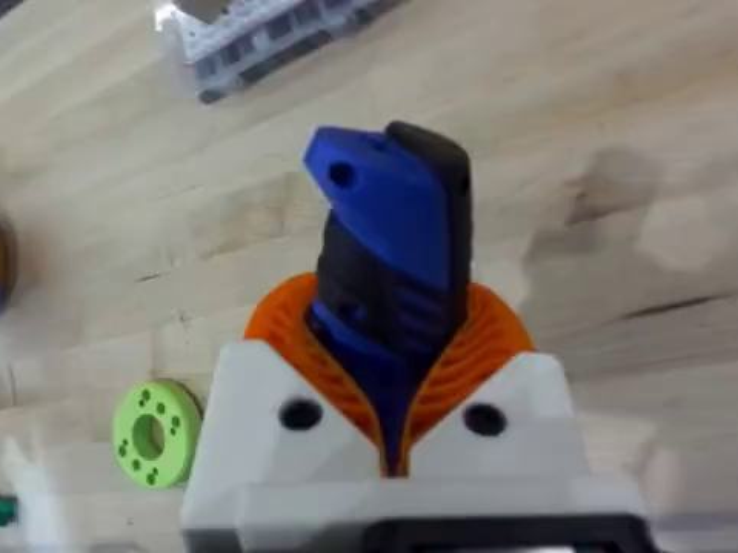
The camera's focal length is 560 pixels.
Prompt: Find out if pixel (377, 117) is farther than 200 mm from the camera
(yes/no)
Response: Yes.

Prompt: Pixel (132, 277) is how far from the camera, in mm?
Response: I'd say 524 mm.

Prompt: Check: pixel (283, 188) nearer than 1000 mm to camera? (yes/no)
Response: Yes.

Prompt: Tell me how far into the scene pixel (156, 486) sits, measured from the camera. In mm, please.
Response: Maybe 465 mm.

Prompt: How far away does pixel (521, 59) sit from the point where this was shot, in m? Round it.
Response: Around 0.37 m.

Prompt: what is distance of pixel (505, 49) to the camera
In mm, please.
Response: Pixel (505, 49) sits about 377 mm away.

